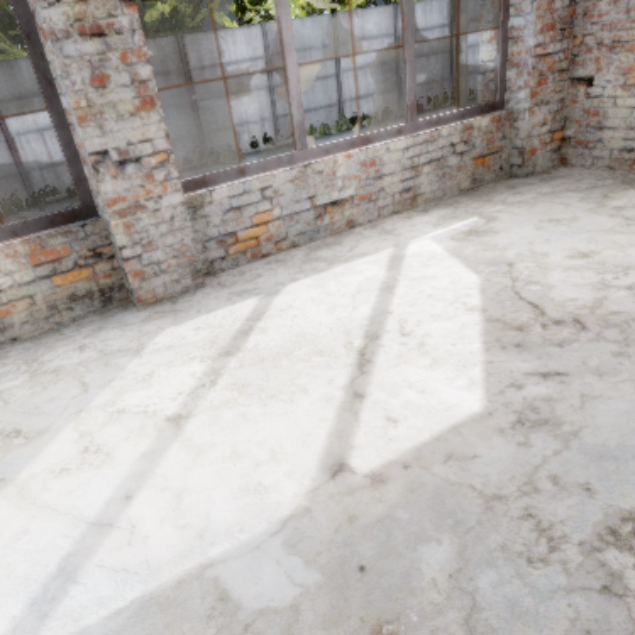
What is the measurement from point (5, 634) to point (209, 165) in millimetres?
18506

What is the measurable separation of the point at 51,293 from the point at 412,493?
3278 millimetres

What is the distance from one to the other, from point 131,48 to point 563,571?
13.0ft

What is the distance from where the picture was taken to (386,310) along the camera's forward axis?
3704 millimetres

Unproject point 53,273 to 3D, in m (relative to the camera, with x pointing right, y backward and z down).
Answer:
(-2.00, -4.11, -0.31)

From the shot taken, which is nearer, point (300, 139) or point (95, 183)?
point (95, 183)

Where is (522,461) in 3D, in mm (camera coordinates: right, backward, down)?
(840, -2194, 600)

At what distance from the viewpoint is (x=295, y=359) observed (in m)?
3.24

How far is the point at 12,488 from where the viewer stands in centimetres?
244

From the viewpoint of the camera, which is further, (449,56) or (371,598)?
(449,56)

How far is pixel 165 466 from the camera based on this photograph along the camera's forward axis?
2451mm

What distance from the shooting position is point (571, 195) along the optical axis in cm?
555

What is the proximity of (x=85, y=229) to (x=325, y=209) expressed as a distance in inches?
85.8

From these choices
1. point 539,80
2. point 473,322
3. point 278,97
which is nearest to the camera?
point 473,322

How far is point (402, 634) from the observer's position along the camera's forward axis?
1.55 m

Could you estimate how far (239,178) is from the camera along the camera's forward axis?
487 centimetres

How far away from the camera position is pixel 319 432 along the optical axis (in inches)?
100

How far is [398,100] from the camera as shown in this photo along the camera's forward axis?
23.4 meters

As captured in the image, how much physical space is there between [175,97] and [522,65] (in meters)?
14.9

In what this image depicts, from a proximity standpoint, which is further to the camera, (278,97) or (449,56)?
(449,56)

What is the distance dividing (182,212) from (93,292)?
940 millimetres

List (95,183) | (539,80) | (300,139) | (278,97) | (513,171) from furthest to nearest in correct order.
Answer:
1. (278,97)
2. (513,171)
3. (539,80)
4. (300,139)
5. (95,183)

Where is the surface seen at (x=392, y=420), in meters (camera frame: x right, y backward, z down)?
(0.35, -2.56, 0.50)
